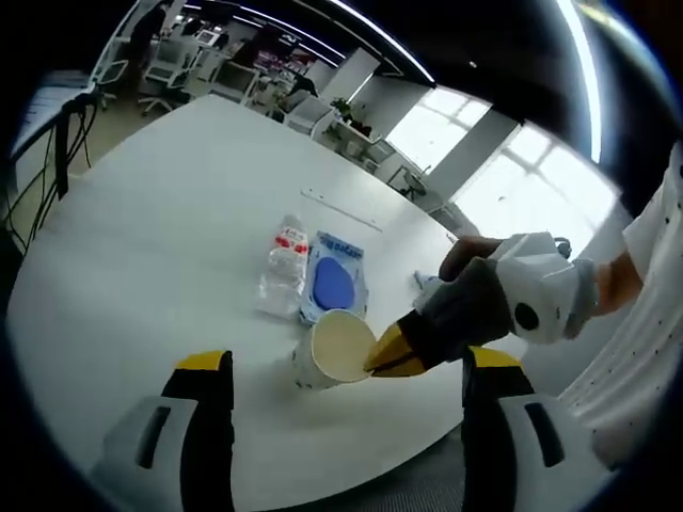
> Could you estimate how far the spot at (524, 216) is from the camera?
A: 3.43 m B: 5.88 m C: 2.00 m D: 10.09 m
C
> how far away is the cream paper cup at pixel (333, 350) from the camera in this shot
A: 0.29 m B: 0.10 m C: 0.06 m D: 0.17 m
D
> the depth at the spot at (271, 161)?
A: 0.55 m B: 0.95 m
A
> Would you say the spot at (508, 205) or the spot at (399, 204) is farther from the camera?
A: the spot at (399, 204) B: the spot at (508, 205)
B
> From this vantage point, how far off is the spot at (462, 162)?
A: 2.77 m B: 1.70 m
A
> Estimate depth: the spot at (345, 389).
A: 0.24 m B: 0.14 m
A
